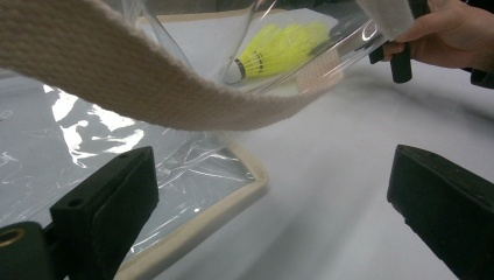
1. Stretching a string straight from the camera to each, which of the yellow shuttlecock at [280, 47] or the beige strap at [71, 44] needs more string?
The yellow shuttlecock
2. From the camera's viewpoint, on which side of the beige strap at [71, 44] is the yellow shuttlecock at [280, 47] located: right or left?
Right
3. Suppose the beige strap at [71, 44] gets towed away from the yellow shuttlecock at [280, 47]. Which side of the beige strap at [71, 44] is at the back, left or right?
Right
4. In a depth image where larger numbers mean farther from the camera, which would have the smaller value, the yellow shuttlecock at [280, 47] or the beige strap at [71, 44]?
The beige strap
